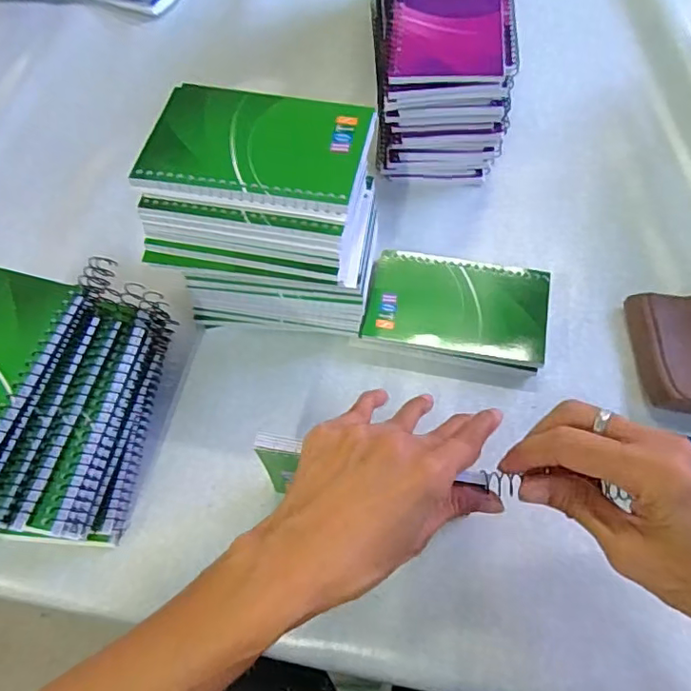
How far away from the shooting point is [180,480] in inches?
15.11

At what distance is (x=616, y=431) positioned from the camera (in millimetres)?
264

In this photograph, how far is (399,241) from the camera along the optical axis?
0.464 metres

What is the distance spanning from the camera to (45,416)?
12.18 inches

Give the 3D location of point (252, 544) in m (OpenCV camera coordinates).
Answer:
(-0.043, 0.093, 0.261)

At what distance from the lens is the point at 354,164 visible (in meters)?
0.320

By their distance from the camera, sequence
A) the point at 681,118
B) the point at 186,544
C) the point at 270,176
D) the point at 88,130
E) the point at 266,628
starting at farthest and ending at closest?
1. the point at 88,130
2. the point at 681,118
3. the point at 186,544
4. the point at 270,176
5. the point at 266,628

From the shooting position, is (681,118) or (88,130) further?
(88,130)

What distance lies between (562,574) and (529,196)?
30.5 cm

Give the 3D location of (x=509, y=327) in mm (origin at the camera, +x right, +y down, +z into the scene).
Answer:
(120, -13, 407)

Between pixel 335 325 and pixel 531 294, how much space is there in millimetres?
148

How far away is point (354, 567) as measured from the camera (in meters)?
0.250

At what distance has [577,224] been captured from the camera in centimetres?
46.4

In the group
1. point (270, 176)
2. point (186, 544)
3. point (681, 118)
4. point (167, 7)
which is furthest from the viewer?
point (167, 7)

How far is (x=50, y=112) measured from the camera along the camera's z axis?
1.863 ft

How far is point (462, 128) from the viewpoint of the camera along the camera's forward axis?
45.0 cm

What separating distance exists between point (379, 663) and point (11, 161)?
546 millimetres

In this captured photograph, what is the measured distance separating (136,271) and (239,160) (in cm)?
19.4

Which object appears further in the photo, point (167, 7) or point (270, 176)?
point (167, 7)

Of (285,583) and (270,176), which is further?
(270,176)

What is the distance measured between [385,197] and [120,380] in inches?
10.69

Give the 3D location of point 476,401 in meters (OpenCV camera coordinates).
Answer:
(0.094, 0.040, 0.399)

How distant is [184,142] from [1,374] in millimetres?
166
